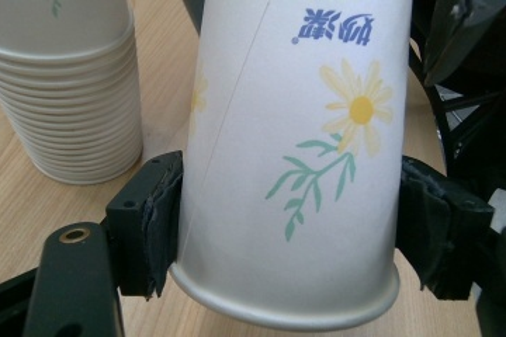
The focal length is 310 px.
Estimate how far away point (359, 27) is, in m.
0.065
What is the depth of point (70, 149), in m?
0.169
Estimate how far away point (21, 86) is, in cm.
13.3
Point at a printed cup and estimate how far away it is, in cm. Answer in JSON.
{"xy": [284, 263], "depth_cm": 7.0}
